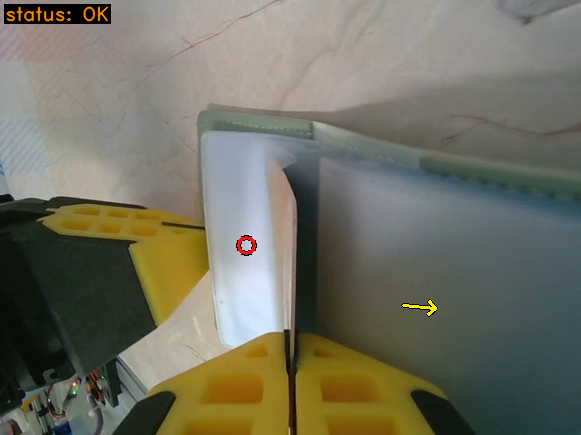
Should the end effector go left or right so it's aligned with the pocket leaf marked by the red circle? I'm going with left.
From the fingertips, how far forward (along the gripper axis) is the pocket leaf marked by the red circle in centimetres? Looks like 4.7 cm.
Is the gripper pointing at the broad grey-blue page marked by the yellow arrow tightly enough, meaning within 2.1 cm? no
